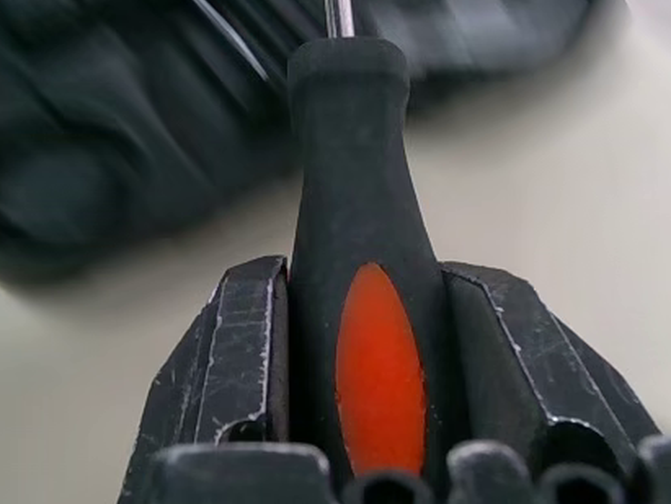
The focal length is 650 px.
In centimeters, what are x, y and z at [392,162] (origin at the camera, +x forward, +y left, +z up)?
(9.7, -0.9, 1.3)

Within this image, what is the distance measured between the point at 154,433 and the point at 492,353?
38mm

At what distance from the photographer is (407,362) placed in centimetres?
7.8

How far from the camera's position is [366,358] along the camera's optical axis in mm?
78

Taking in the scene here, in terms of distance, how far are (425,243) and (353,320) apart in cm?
1.8

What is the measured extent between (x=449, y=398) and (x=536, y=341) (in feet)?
0.045

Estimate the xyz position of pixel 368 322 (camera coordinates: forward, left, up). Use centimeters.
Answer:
(8.1, -0.4, -0.9)

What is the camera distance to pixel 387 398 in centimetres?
7.5

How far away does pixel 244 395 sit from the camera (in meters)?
0.062

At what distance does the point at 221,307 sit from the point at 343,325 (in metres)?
0.015

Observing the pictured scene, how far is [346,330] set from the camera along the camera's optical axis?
8.1cm

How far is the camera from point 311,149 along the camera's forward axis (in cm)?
9.8

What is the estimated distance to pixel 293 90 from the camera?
105 millimetres

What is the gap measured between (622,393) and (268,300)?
41 mm

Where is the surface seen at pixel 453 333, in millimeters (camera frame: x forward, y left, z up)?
(86, -16, -11)

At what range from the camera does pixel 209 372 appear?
0.214ft

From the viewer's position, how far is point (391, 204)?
9.2 centimetres
